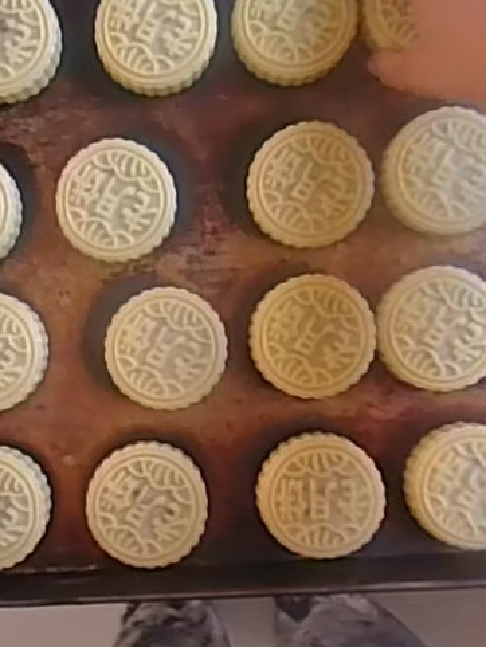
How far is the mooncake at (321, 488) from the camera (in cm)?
49.2
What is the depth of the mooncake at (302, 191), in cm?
49.1
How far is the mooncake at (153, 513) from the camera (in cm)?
49.4
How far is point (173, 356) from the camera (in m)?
0.483
